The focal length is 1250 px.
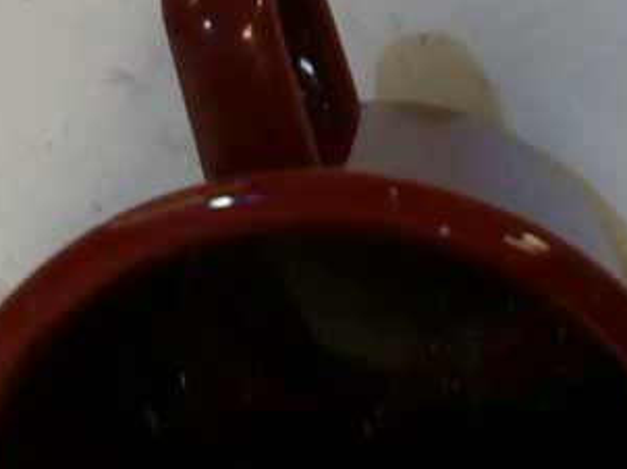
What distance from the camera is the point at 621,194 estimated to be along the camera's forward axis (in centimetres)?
22.4

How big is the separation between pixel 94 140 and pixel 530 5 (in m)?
0.101

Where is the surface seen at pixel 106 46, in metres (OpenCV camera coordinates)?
(-0.043, -0.040, 0.268)

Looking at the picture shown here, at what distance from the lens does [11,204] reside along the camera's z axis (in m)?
0.285

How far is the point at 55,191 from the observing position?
0.280m

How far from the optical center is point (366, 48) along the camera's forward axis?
242 millimetres

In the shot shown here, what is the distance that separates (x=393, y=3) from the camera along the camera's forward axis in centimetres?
23.8

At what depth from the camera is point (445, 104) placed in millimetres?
237

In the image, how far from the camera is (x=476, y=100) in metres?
0.234

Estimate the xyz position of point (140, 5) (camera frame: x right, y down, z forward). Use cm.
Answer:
(-3.6, -4.8, 26.3)

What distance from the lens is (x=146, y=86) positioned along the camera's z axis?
10.44 inches

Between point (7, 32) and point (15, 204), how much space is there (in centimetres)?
3.8

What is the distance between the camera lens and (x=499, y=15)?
0.229 m

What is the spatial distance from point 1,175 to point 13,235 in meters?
0.014

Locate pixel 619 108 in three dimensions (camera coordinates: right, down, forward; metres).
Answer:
(0.055, -0.023, 0.222)
